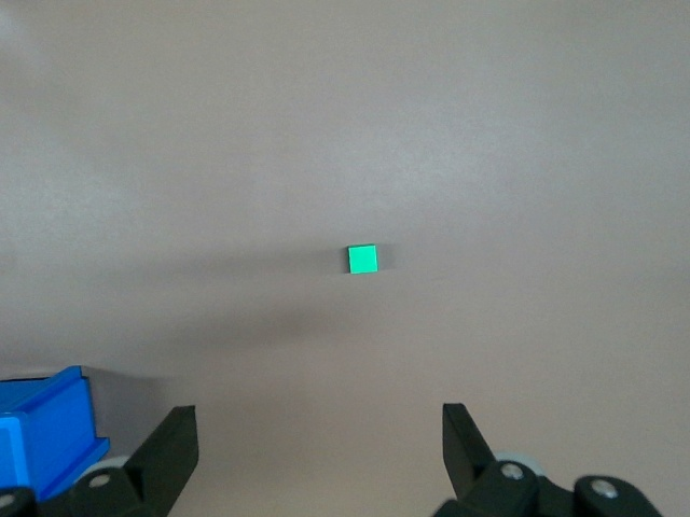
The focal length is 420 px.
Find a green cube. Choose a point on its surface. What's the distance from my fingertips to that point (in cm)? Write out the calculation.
Where the fingertips would meet: pixel (320, 411), depth ~ 16.4 cm
Green cube: pixel (362, 253), depth ~ 55.9 cm
Ahead = object depth - fingertip depth = 55.9 - 16.4 = 39.5 cm
Right of the fingertips ~ 3.1 cm
Down from the fingertips ~ -6.9 cm
Distance = sqrt(ahead**2 + right**2 + down**2) = sqrt(39.5**2 + 3.1**2 + (-6.9)**2) = 40.2 cm
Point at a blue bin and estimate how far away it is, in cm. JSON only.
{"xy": [49, 442], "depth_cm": 52.4}
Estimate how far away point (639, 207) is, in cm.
56.4
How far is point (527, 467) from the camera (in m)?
0.106
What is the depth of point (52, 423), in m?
0.531
